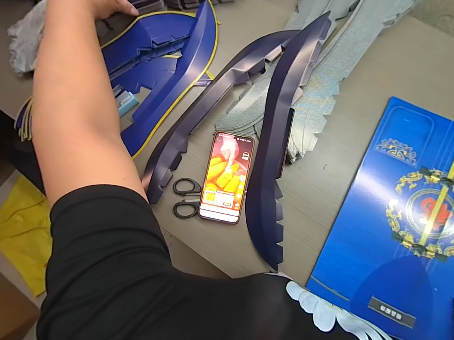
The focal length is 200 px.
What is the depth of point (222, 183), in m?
0.35
